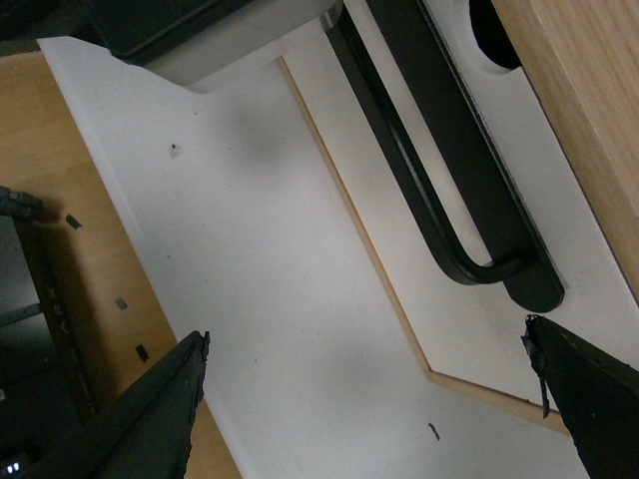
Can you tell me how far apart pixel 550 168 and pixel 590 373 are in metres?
0.079

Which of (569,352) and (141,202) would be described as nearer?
(569,352)

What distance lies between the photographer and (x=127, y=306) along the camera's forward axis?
3.130 feet

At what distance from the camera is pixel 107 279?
0.953 m

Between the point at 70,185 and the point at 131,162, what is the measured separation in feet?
2.719

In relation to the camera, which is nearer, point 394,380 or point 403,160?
point 403,160

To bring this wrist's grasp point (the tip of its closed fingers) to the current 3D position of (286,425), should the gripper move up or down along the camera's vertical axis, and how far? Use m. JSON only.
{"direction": "down", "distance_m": 0.109}

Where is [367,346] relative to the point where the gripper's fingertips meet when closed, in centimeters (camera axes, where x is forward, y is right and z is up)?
(20.8, 2.9, -5.7)

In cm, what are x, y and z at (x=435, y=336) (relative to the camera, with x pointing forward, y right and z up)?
(26.9, 7.8, -6.3)

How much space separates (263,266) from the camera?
0.301 meters

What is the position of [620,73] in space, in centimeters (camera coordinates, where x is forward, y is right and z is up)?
(12.8, 9.8, 5.6)

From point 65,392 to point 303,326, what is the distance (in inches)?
27.42

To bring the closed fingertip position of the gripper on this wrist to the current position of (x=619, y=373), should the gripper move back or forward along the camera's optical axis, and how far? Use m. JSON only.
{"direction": "back", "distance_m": 0.024}

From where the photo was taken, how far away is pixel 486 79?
5.73 inches

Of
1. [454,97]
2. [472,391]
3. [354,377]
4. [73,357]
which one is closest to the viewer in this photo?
[454,97]

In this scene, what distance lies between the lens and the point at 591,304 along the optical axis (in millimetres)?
137

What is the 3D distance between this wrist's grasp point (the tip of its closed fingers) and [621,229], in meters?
0.091

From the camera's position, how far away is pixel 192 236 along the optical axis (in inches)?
11.57

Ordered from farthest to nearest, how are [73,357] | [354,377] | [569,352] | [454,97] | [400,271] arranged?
1. [73,357]
2. [354,377]
3. [400,271]
4. [454,97]
5. [569,352]

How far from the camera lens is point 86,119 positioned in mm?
290

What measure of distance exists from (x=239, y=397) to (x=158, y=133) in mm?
205

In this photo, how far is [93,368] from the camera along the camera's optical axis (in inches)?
35.86

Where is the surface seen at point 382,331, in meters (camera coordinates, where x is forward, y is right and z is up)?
(0.313, 0.050, -0.069)

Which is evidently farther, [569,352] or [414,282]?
[414,282]

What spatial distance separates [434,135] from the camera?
0.555 feet

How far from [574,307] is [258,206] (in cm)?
22.3

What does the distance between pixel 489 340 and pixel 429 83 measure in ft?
0.427
